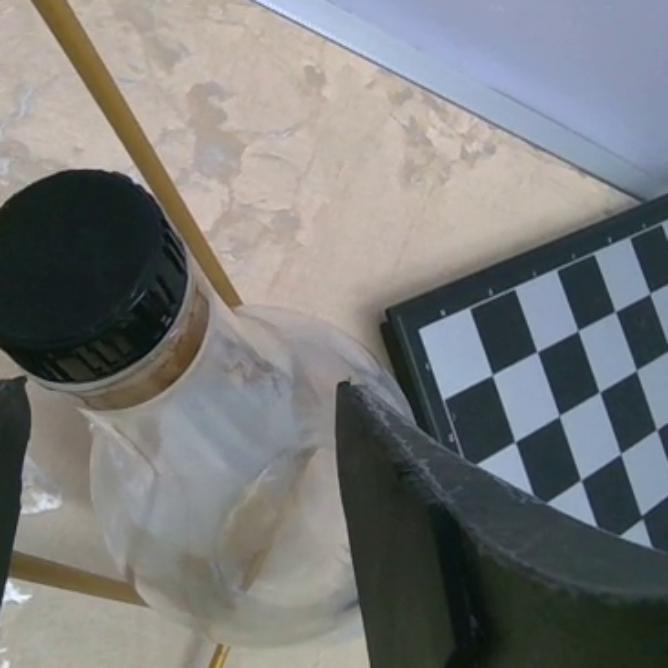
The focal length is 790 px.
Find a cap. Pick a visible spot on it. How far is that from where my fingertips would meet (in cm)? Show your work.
Where the fingertips would meet: pixel (179, 399), depth ≈ 14.8 cm
Cap: pixel (77, 271), depth ≈ 10.0 cm
Forward = object depth − fingertip depth = 10.0 − 14.8 = -4.8 cm
Right of the fingertips ≈ -1.0 cm
Down from the fingertips ≈ -2.4 cm
Total distance = √(forward² + right² + down²) = √((-4.8)² + (-1.0)² + (-2.4)²) = 5.5 cm
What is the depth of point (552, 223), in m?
0.463
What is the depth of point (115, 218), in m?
0.102
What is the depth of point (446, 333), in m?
0.385
